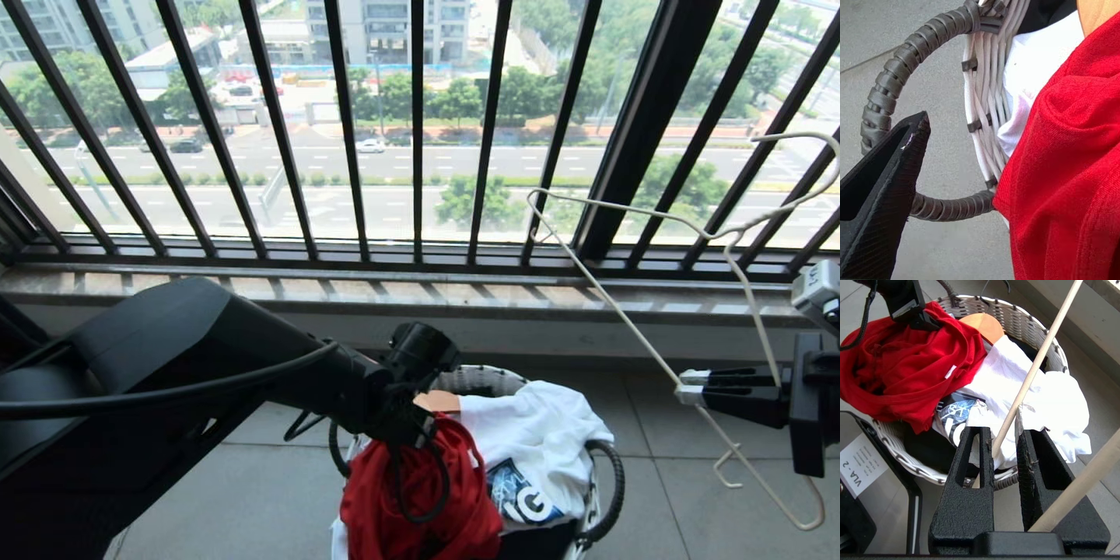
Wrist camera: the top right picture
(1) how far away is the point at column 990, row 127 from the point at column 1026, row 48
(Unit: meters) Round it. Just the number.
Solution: 0.06
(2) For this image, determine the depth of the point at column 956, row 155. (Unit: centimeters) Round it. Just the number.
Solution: 65
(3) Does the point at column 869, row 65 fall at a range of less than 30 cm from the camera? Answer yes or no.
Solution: No.
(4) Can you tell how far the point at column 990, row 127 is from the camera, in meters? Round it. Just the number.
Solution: 0.22
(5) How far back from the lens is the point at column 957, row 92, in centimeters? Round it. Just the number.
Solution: 60
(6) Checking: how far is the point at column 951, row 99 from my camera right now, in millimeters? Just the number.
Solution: 611
